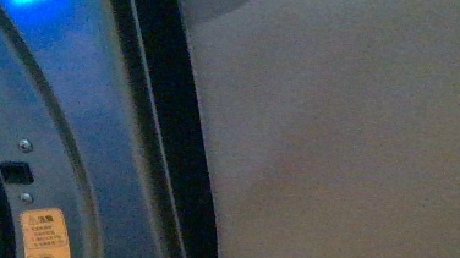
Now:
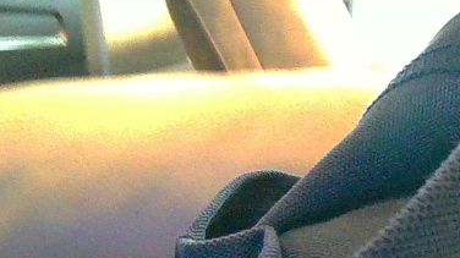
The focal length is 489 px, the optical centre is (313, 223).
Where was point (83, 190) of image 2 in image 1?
out of view
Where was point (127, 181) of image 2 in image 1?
out of view
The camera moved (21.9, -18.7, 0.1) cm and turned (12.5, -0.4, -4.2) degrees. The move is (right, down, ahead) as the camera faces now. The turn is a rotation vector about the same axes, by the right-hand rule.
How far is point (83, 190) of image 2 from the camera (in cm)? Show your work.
In image 1: out of view, so can't triangulate
Estimated depth ≈ 26.2 cm
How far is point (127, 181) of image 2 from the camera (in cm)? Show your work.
In image 1: out of view, so can't triangulate
Estimated depth ≈ 26.1 cm
